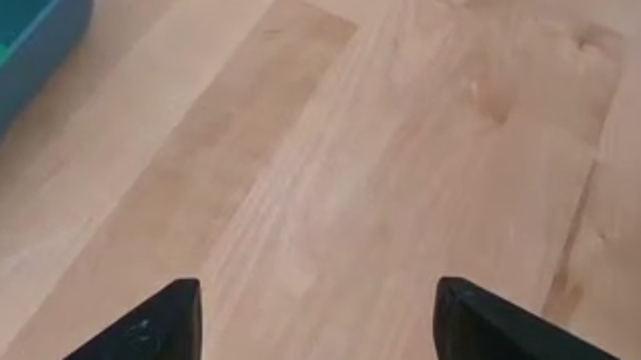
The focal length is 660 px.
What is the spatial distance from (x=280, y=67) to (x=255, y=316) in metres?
0.14

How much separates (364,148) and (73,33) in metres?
0.15

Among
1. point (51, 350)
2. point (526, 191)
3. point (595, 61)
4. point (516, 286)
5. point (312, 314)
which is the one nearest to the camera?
point (51, 350)

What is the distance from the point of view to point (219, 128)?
12.48 inches

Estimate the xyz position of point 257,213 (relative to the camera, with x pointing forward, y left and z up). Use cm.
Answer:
(29.6, 2.9, -1.5)

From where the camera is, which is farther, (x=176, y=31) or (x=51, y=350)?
(x=176, y=31)

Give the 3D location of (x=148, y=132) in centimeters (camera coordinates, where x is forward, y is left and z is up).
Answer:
(30.9, 8.3, 2.3)

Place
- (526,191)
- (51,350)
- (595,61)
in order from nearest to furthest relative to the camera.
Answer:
(51,350)
(526,191)
(595,61)

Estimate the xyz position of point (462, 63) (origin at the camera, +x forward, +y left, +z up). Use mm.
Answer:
(365, -75, 62)

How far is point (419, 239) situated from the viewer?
30.2 cm

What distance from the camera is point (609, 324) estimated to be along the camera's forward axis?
0.968 feet

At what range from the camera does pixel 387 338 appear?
27.4 centimetres

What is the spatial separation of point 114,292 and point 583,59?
28.1 cm

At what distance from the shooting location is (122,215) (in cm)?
28.4

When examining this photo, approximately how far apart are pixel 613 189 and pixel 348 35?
155 mm

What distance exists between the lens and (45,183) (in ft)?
0.94

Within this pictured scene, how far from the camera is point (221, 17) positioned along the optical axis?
1.166 feet

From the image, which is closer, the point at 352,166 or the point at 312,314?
the point at 312,314

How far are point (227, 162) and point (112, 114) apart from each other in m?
0.06

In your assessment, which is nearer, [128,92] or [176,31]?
[128,92]

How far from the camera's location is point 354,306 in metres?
0.28

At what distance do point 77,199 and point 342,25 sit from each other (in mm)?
173

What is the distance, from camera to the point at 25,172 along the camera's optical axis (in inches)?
11.27
